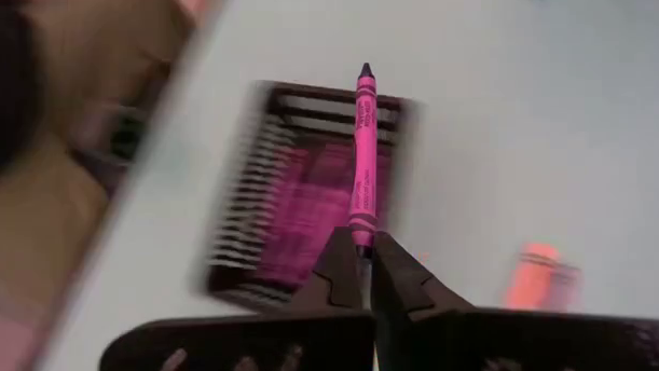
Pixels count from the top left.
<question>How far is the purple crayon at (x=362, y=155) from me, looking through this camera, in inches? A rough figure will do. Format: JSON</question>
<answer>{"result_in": 5}</answer>
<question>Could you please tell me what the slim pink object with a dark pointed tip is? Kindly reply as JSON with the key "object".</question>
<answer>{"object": "crayon"}</answer>
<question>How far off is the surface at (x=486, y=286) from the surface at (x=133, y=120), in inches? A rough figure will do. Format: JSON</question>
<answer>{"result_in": 12}</answer>
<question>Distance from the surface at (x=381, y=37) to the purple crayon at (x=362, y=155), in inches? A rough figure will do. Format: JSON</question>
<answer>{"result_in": 9}</answer>
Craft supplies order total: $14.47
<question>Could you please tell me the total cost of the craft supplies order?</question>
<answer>The craft supplies order total is $14.47.</answer>
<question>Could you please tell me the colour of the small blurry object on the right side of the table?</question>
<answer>Orange</answer>
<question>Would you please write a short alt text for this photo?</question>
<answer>Gripper holding a pink crayon</answer>
